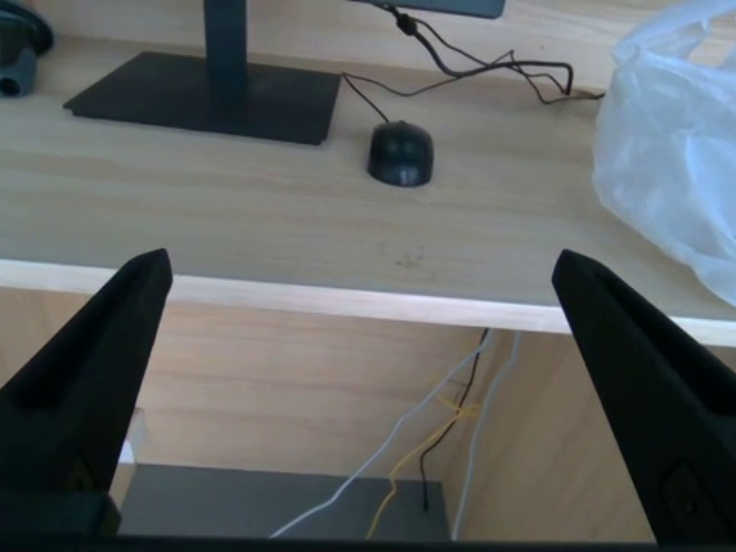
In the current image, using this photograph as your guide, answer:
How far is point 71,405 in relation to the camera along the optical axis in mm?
77

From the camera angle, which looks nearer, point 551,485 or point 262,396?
point 551,485

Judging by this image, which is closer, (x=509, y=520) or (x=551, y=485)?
(x=551, y=485)

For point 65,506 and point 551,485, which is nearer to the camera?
point 65,506

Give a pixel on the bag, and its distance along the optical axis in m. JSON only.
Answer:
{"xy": [719, 154], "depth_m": 0.312}

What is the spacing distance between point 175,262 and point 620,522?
2.034ft

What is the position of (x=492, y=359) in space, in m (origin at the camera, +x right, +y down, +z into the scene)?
(0.234, 0.161, 0.970)

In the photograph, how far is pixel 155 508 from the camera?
3.447ft

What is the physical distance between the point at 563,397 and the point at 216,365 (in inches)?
24.65

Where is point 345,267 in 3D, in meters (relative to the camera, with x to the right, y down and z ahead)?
(-0.014, -0.004, 0.293)

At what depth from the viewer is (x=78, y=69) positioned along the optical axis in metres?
0.526

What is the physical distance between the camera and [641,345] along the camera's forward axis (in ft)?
0.328

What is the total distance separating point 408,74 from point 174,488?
981 millimetres

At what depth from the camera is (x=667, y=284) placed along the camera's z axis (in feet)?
1.073

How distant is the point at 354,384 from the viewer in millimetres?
1017

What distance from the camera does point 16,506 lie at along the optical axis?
60mm

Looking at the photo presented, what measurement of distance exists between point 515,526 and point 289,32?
86.4cm

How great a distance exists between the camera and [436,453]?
1136 mm
